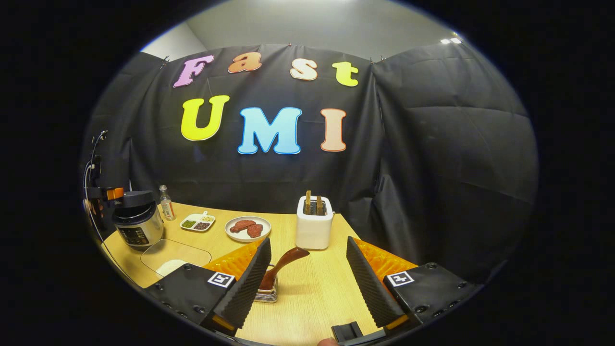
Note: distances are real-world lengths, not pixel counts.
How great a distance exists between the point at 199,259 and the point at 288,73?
1.161 metres

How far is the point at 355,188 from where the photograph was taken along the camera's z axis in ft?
3.119

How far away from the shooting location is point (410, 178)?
0.698 metres

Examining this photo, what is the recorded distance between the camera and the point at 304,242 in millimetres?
487

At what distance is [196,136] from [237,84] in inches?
16.83

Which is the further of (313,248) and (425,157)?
(425,157)

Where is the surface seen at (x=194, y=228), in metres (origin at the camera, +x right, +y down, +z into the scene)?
(-0.496, 0.263, 0.491)

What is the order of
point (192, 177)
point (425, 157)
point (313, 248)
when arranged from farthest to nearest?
point (192, 177), point (425, 157), point (313, 248)

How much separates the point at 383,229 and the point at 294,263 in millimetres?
622

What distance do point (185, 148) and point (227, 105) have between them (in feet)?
1.265

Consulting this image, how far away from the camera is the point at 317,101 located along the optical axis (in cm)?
84.7

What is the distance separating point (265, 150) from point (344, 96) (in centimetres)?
63.8

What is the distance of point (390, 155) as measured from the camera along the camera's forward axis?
32.76 inches

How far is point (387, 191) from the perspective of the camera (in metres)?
0.834

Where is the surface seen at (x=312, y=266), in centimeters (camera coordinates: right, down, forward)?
(1.2, 31.8, 39.9)

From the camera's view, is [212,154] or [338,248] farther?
[212,154]

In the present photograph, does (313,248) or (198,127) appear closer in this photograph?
(313,248)

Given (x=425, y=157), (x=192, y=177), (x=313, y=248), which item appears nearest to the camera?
(x=313, y=248)

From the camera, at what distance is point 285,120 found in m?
0.830

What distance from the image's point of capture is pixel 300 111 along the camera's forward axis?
835 millimetres

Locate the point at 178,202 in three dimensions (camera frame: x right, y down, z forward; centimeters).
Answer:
(-85.1, 19.7, 72.1)

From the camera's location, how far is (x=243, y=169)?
82.3 centimetres

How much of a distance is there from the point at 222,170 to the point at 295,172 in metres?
0.430
